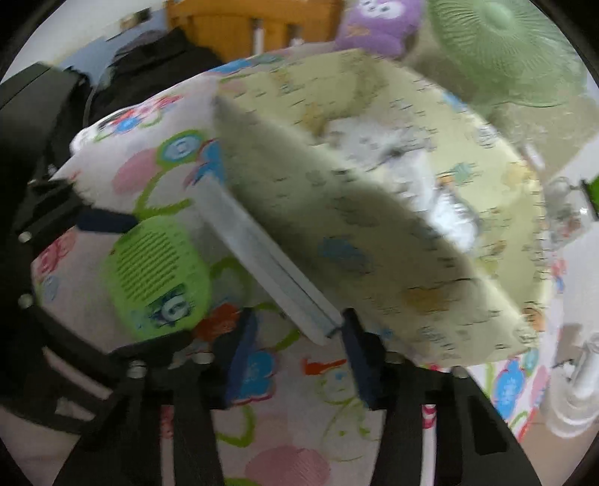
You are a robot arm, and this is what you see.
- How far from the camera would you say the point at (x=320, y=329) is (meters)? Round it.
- 0.10m
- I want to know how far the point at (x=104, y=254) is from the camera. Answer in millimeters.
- 144mm
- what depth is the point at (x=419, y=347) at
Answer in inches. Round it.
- 5in
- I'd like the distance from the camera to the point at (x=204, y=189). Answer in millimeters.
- 120mm
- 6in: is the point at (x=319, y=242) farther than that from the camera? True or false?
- false
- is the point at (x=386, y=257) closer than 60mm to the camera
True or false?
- false
